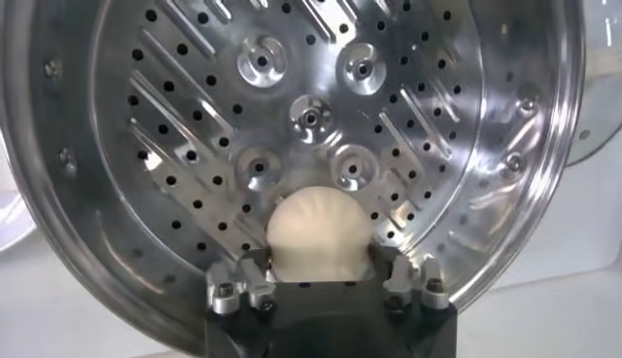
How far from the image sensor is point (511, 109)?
0.744ft

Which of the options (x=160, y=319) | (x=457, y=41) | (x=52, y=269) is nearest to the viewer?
(x=160, y=319)

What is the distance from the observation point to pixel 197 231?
237 mm

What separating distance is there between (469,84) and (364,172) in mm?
108

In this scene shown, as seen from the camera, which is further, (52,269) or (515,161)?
(52,269)

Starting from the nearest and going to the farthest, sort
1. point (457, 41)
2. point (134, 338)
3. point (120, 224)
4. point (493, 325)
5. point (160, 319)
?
point (160, 319)
point (120, 224)
point (457, 41)
point (134, 338)
point (493, 325)

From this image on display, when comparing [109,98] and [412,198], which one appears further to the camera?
[412,198]

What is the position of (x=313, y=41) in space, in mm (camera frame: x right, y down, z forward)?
(0, -97, 217)

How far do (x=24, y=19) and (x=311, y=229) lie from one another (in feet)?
0.613

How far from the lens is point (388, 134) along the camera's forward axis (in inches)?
9.70

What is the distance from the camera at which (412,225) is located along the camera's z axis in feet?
0.890

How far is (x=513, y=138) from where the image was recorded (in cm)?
22.5

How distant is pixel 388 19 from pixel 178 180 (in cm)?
18.6

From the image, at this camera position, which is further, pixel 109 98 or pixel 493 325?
pixel 493 325

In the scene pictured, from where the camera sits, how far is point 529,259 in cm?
51.9

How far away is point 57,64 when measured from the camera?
156 millimetres

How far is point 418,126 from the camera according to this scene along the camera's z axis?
25.1 cm

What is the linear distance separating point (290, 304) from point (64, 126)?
14.7cm

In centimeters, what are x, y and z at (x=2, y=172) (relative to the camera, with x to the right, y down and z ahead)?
(-31.4, -1.2, 32.1)

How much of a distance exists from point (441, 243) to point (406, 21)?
0.169 m

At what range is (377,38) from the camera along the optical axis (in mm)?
225

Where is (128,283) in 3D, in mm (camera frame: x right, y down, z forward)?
(-98, 52, 169)

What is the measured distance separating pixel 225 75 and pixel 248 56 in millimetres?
19
